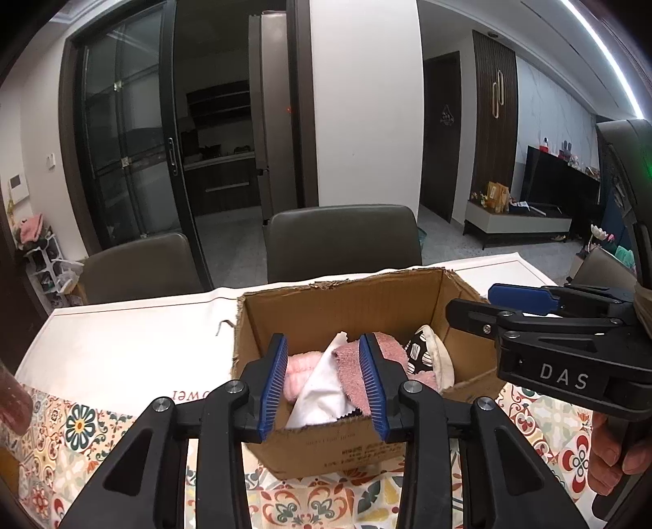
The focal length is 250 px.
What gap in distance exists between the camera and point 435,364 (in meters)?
0.231

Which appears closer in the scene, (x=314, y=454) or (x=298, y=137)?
(x=314, y=454)

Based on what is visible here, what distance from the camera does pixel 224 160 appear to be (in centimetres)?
266.6

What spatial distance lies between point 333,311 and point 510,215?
2.540 metres

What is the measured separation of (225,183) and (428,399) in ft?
10.880

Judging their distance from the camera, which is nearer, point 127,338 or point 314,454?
point 314,454

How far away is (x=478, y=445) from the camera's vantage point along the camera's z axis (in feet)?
0.169

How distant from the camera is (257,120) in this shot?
1.191 meters

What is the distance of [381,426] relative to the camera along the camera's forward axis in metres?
0.071

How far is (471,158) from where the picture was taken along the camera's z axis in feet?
6.636

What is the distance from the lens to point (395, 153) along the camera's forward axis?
46.09 inches

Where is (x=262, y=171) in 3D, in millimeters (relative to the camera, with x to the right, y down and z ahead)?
(-360, -630, 1369)

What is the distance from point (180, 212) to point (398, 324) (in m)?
1.374

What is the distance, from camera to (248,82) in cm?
232.6

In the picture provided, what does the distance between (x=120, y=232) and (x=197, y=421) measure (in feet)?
5.823

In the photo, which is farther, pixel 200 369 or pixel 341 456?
pixel 200 369

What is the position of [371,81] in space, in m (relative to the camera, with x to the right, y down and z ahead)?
(0.240, -0.964, 0.943)
